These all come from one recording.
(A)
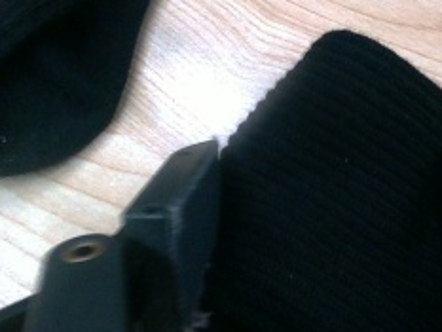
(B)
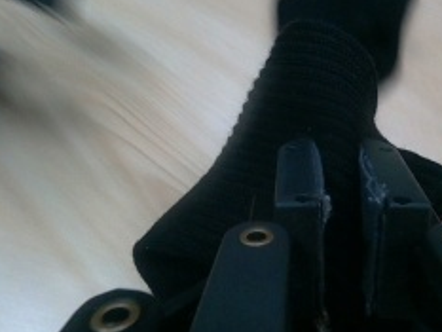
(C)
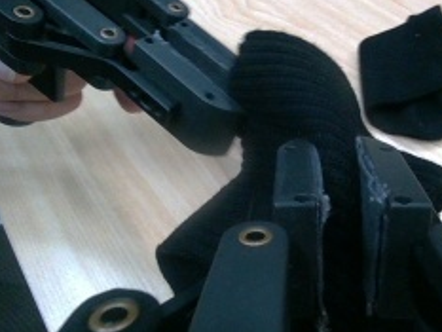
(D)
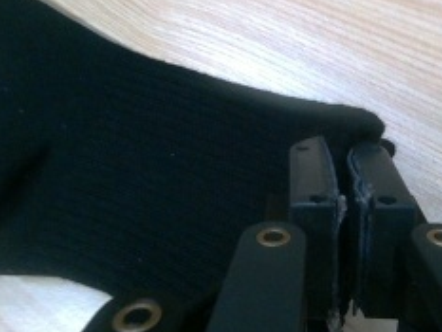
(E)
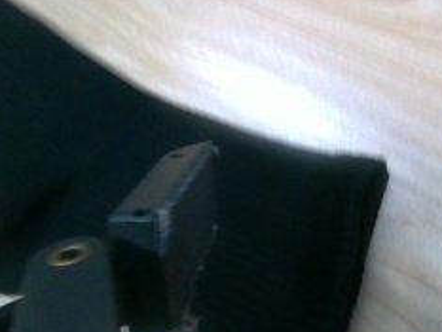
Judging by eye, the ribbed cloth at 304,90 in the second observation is 9.6 cm from the camera.
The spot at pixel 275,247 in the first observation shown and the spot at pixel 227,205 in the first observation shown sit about 1.5 cm from each other.
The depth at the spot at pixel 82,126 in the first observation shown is 12.5 cm.
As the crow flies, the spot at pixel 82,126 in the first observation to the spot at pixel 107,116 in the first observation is 0.8 cm.
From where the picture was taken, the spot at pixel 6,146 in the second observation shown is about 24.3 cm away.
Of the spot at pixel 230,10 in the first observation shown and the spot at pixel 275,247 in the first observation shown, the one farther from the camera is the spot at pixel 230,10 in the first observation shown.
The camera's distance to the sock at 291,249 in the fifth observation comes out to 12.5 cm.
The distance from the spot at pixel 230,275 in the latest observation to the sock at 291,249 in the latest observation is 2.0 cm.
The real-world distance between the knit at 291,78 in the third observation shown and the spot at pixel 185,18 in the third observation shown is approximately 7.7 cm.
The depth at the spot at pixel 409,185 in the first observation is 9.3 cm.
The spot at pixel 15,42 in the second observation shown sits 29.6 cm from the camera.
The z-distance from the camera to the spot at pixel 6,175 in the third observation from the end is 29.3 cm.
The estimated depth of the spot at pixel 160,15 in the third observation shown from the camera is 16.0 cm.
